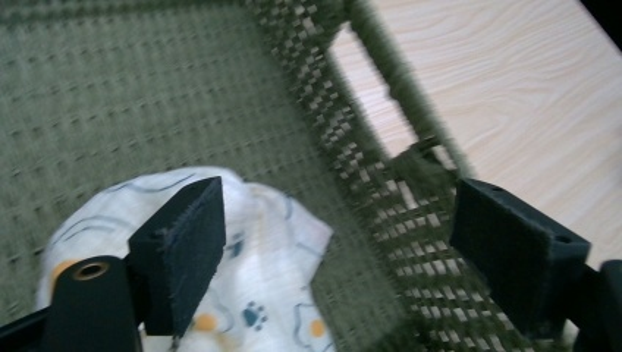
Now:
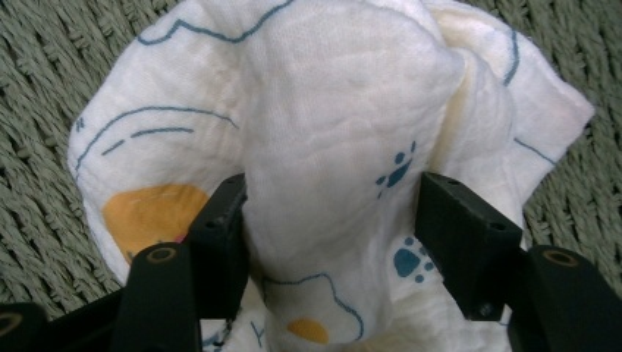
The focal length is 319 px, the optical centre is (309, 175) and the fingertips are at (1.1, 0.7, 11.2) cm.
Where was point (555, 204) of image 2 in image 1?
[332, 282]
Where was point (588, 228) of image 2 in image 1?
[352, 295]
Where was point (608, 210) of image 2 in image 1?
[358, 284]
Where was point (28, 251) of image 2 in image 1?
out of view
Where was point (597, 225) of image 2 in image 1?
[356, 293]
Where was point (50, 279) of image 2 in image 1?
out of view
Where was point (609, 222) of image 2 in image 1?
[361, 291]
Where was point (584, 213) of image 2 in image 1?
[348, 286]
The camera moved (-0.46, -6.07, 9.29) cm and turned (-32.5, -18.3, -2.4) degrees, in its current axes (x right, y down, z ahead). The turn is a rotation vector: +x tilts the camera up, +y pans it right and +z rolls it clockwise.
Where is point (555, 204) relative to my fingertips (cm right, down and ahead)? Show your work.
Match in image 1: (332, 282)
Lens distortion: small
With the camera's turn undone = (332, 282) rotated by (32.5, 18.3, 2.4) degrees = (441, 98)
Shift in x = 441 - 555 = -114 px
Pixels from centre = 441 - 309 = 132 px
Depth = (focal length × move right - pixels from centre × move ahead) / shift = (319 × (-0.46) - 132 × 9.29) / (-114) = (-146.74 - 1226.28) / (-114) = -1373.02 / (-114) = 12.0 cm
Right of the camera = (x - centre x) × depth / focal length = (555 - 309) × 12.0 / 319 = 9.3 cm
Down from the camera = (y - centre y) × depth / focal length = (204 - 175) × 12.0 / 319 = 1.1 cm
Offset = (right, down, depth) - fingertips = (9.3, 1.1, 12.0) - (1.1, 0.7, 11.2) = (8.2, 0.4, 0.8) cm
Would closing now pinch that exact spot? no
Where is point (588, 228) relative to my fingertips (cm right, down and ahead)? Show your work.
Match in image 1: (352, 295)
Lens distortion: small
With the camera's turn undone = (352, 295) rotated by (32.5, 18.3, 2.4) degrees = (460, 113)
Shift in x = 460 - 588 = -128 px
Pixels from centre = 460 - 309 = 151 px
Depth = (focal length × move right - pixels from centre × move ahead) / shift = (319 × (-0.46) - 151 × 9.29) / (-128) = (-146.74 - 1402.79) / (-128) = -1549.53 / (-128) = 12.1 cm
Right of the camera = (x - centre x) × depth / focal length = (588 - 309) × 12.1 / 319 = 10.6 cm
Down from the camera = (y - centre y) × depth / focal length = (228 - 175) × 12.1 / 319 = 2.0 cm
Offset = (right, down, depth) - fingertips = (10.6, 2.0, 12.1) - (1.1, 0.7, 11.2) = (9.5, 1.3, 0.9) cm
Would closing now pinch that exact spot? no
